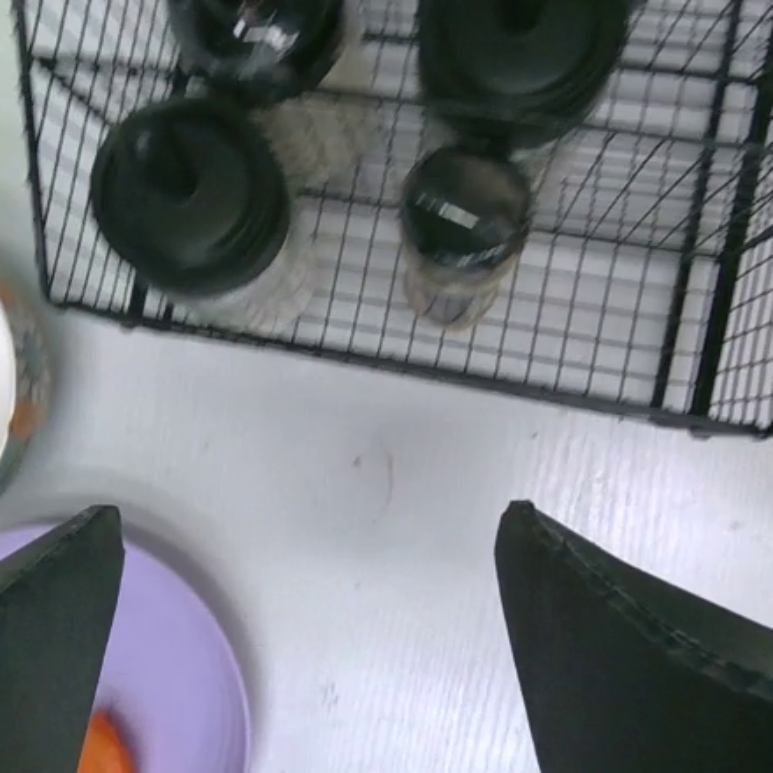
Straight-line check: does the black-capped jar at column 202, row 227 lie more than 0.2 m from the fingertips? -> No
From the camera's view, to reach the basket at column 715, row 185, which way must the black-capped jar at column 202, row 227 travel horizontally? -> Right
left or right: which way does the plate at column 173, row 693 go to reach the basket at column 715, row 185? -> Right
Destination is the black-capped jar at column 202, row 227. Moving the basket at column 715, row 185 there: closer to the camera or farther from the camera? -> Closer
